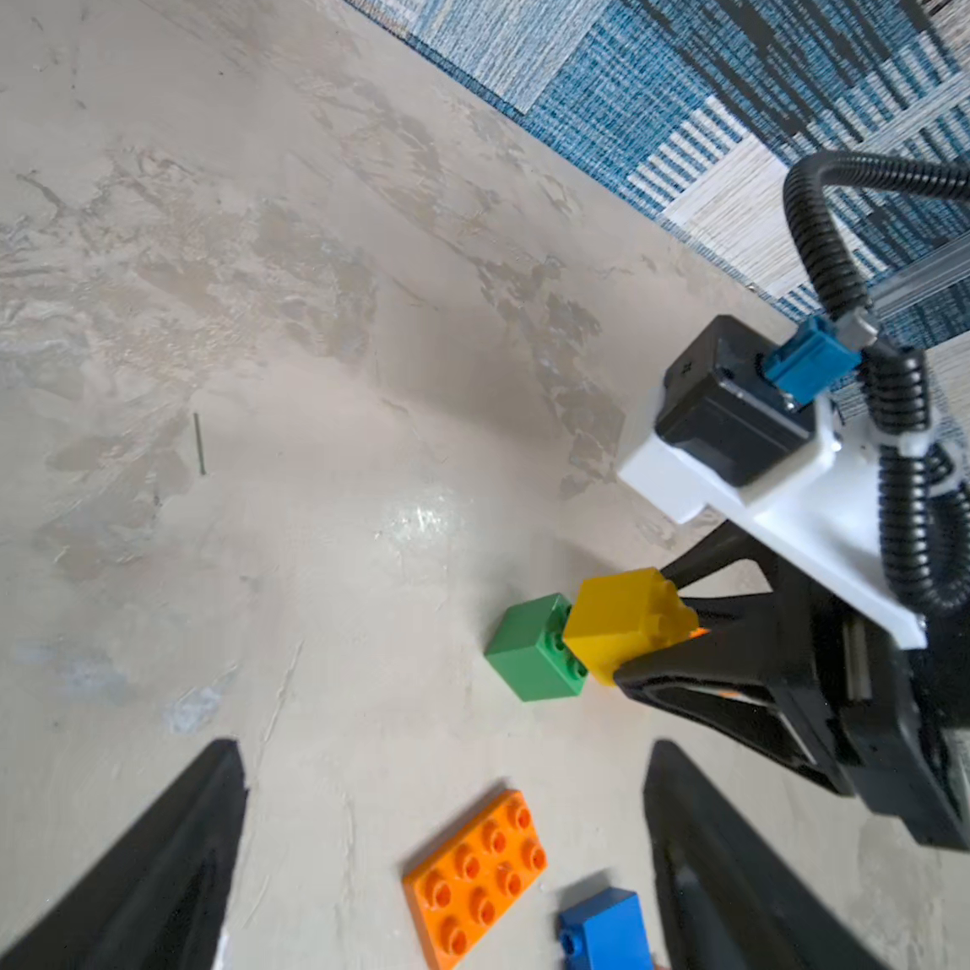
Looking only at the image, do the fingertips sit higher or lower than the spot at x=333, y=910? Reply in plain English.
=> The fingertips are higher in the image.
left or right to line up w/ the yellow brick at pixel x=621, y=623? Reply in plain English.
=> The yellow brick at pixel x=621, y=623? right.
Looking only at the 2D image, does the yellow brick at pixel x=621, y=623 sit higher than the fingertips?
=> Yes.
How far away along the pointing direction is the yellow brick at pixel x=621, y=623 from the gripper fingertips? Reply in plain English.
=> About 112 millimetres, forward only.
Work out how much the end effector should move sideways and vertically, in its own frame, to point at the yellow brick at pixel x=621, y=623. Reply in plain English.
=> Move the gripper 70 millimetres to the right and 74 millimetres down.
